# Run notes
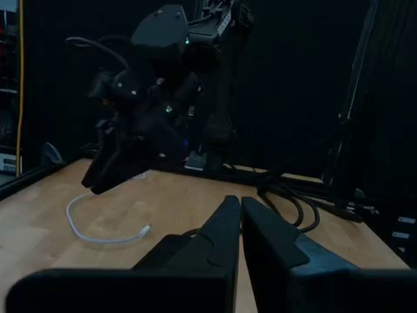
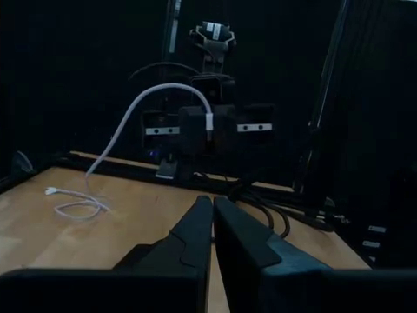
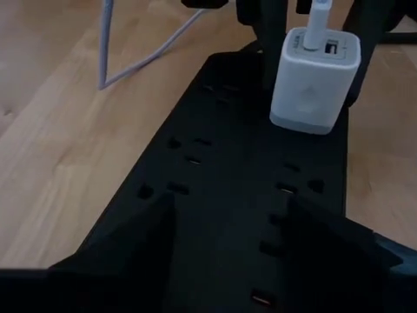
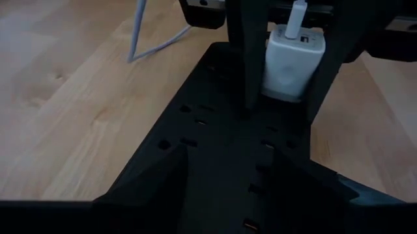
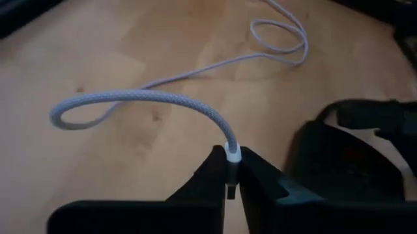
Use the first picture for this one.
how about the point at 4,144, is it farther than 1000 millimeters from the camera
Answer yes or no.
yes
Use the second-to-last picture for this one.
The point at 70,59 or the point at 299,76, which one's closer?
Should be the point at 299,76.
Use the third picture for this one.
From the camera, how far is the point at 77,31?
The point at 77,31 sits about 208 millimeters away.
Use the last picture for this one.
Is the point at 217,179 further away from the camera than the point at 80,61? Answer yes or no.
no
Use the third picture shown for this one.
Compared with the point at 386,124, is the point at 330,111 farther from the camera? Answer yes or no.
no
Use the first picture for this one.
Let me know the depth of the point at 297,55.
It's about 1093 millimeters away.
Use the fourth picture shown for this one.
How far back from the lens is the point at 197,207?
Somewhere near 85 millimeters.
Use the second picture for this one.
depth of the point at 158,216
Roughly 569 millimeters.
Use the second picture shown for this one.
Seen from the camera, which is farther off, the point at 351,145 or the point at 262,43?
The point at 262,43 is further.
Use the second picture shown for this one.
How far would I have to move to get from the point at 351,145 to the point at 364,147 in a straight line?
Somewhere around 34 millimeters.
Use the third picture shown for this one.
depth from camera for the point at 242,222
I'd say 100 millimeters.
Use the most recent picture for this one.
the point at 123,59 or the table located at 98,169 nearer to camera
I'd say the table located at 98,169.
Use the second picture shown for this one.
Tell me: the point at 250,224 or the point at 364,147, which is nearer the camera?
The point at 250,224 is nearer.
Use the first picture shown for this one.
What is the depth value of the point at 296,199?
It's roughly 672 millimeters from the lens.
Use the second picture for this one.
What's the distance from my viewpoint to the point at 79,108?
Looks like 1159 millimeters.
